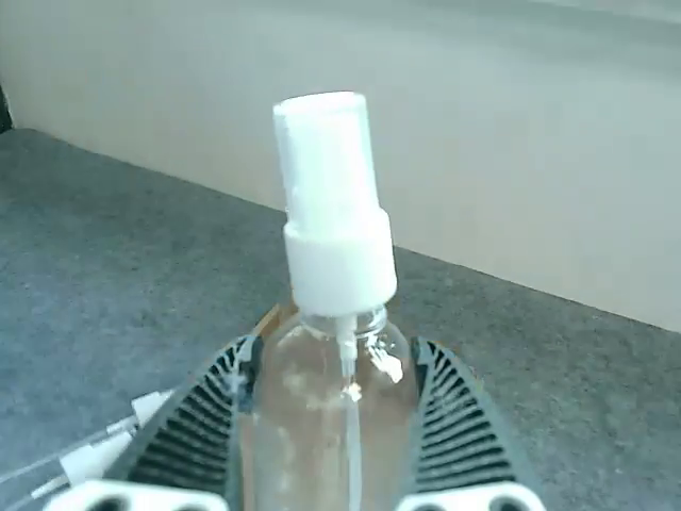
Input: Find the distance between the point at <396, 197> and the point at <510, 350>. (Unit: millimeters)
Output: About 179 millimeters apart.
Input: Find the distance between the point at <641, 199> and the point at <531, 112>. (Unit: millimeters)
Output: About 112 millimeters apart.
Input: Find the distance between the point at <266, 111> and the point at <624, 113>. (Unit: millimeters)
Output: About 318 millimeters apart.
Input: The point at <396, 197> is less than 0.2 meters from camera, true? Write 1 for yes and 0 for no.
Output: 0
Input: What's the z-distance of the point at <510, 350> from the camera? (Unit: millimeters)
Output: Estimated at 388 millimeters.
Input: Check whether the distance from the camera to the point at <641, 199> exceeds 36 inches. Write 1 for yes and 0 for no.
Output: 0
